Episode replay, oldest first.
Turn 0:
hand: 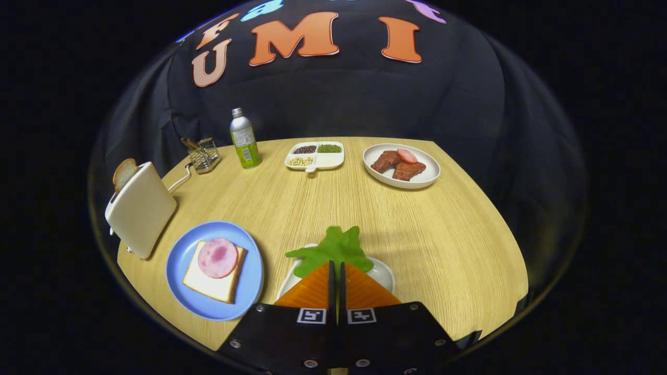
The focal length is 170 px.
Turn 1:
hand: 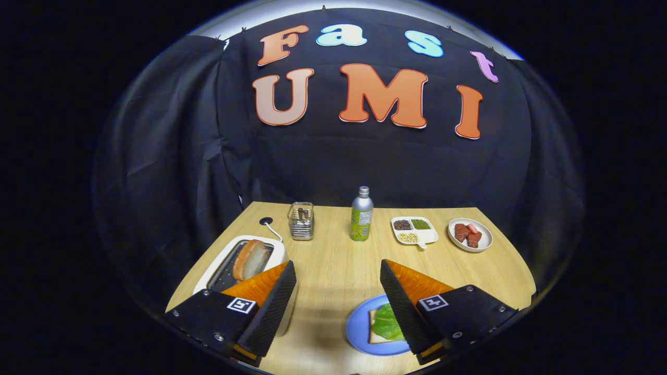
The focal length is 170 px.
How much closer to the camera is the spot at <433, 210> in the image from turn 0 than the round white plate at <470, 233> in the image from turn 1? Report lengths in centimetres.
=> 17.0 cm
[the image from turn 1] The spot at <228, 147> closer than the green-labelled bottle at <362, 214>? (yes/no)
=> No
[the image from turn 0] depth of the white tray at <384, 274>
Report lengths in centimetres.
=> About 20.0 cm
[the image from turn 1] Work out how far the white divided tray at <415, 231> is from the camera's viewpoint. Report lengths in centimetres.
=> About 53.4 cm
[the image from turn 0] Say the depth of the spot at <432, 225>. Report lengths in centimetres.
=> About 27.7 cm
